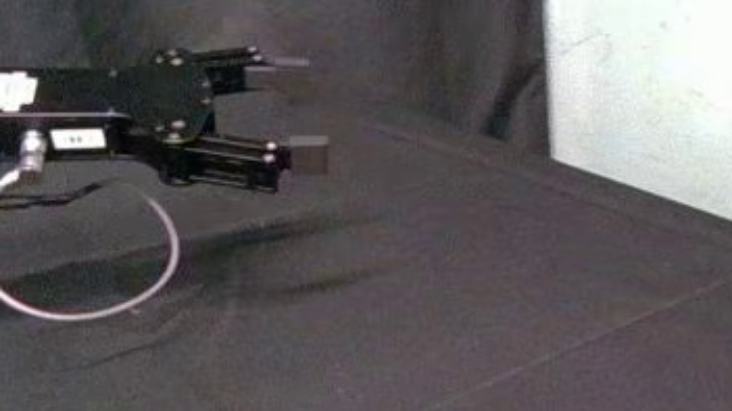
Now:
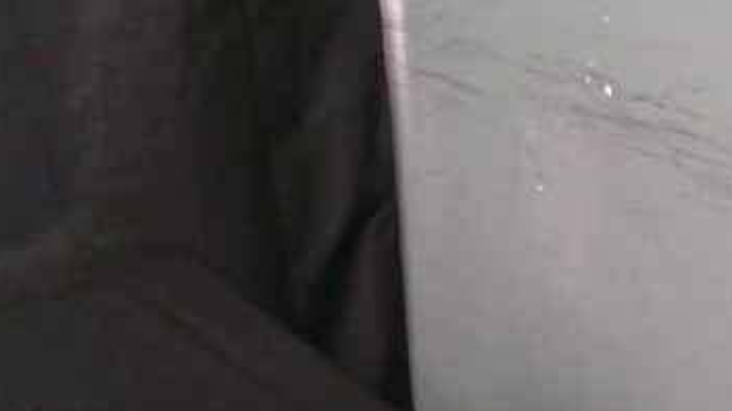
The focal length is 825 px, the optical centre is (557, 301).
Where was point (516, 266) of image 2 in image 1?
[662, 112]
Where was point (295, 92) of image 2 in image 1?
out of view
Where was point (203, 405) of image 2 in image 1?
[421, 167]
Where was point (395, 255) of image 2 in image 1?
[544, 126]
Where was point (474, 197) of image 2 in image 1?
[621, 55]
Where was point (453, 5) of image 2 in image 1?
out of view
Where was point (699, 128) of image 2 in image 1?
out of view
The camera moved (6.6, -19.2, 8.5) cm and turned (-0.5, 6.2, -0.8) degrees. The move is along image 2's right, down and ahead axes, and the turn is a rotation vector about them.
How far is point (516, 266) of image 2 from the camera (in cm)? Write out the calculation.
Match in image 1: (662, 112)
Lens distortion: small
With the camera's turn undone = (662, 112) rotated by (0.5, -6.2, 0.8) degrees = (575, 107)
Disparity in y = 107 - 266 = -159 px
Pixels from centre = 107 - 301 = -194 px
Depth = (focal length × move down - pixels from centre × move ahead) / disparity = (825 × (-19.2) - (-194) × 8.5) / (-159) = (-15840 - (-1649)) / (-159) = -14191 / (-159) = 89.3 cm
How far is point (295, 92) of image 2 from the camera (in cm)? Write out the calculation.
Match in image 1: out of view, so can't triangulate
Depth ≈ 84.3 cm
